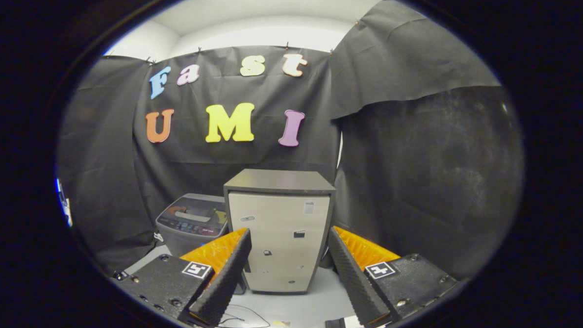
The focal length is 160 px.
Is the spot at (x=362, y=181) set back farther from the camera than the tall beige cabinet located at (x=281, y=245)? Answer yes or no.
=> yes
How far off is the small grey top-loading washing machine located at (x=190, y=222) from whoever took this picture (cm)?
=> The depth is 61.3 cm.
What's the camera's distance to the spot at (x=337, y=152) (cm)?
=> It's about 108.5 cm away.
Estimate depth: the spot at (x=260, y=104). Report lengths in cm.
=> Roughly 104.8 cm from the viewpoint.
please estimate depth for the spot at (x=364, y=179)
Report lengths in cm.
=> Depth: 83.9 cm.
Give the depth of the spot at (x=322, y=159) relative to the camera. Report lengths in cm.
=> The camera is 112.5 cm from the spot at (x=322, y=159).
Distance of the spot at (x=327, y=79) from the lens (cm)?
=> The camera is 105.2 cm from the spot at (x=327, y=79).
